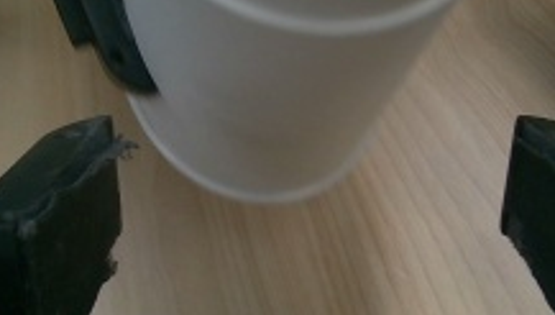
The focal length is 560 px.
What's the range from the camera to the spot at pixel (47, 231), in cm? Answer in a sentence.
Relative to the camera, the spot at pixel (47, 231) sits at a depth of 6.8 cm.
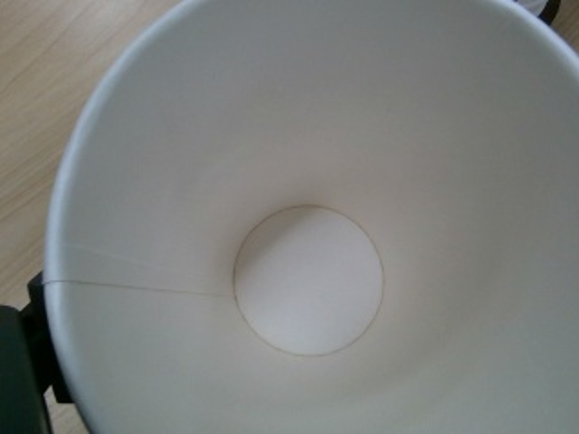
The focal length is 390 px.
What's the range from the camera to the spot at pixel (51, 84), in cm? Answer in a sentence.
Relative to the camera, the spot at pixel (51, 84) sits at a depth of 18.2 cm.
